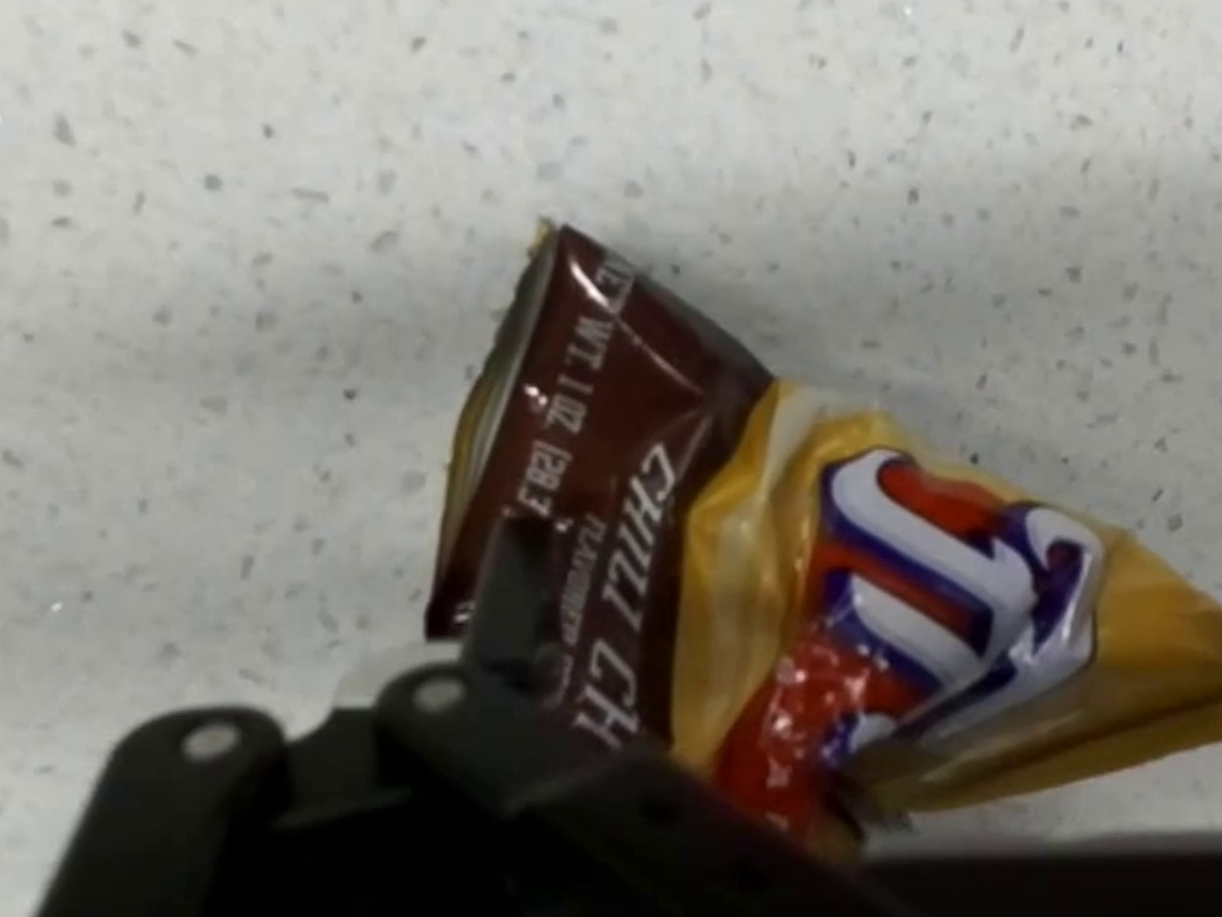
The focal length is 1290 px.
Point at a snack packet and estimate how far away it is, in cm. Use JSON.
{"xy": [890, 644], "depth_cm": 15.8}
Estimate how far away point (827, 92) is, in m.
0.194
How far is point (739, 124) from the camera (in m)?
0.193
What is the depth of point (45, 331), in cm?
18.1
